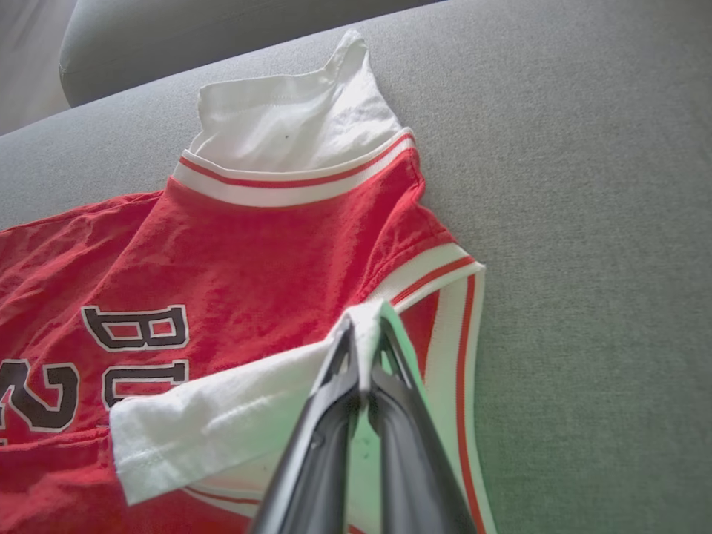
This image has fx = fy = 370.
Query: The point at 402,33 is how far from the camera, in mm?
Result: 286 millimeters
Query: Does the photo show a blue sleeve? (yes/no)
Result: No
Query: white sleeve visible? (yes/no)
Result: Yes
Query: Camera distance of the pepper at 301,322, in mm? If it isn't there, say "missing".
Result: missing
